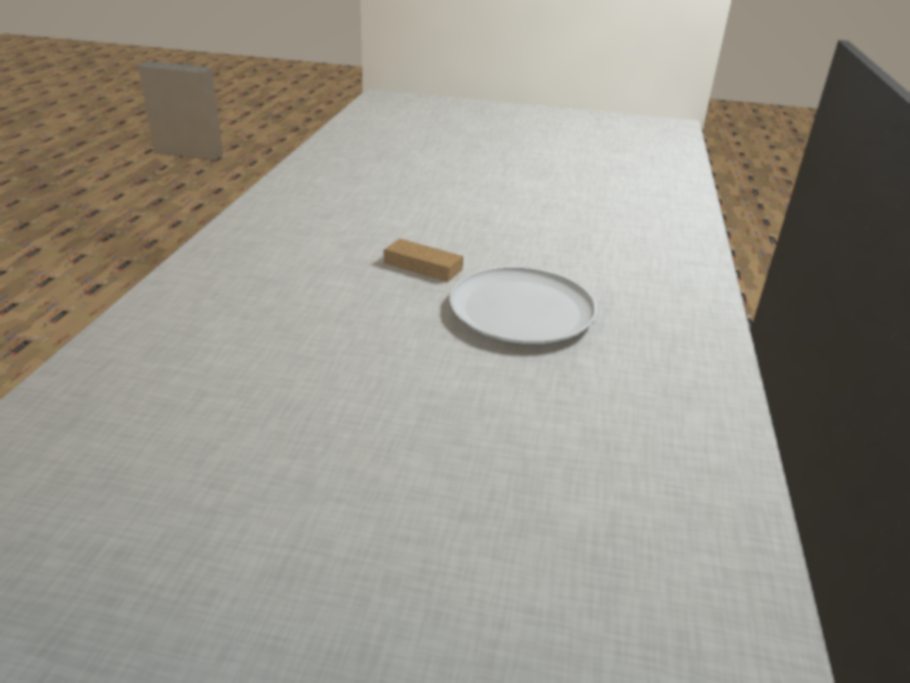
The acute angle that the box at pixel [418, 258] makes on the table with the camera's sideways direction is 28°.
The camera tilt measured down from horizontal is 33°.
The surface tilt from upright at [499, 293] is 90°.
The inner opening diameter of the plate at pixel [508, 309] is 17.3 centimeters.
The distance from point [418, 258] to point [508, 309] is 14.8 centimeters.
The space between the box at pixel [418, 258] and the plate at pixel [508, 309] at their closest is 2.4 centimeters.
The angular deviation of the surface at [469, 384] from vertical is 90°.
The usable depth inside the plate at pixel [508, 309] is 1.2 centimeters.
